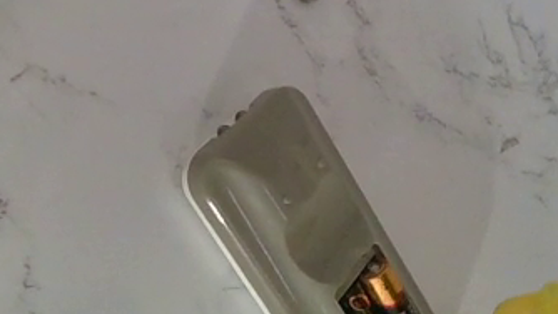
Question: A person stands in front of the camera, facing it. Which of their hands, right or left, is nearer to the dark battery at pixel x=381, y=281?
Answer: left

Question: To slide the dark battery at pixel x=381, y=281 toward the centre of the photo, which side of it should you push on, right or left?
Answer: right

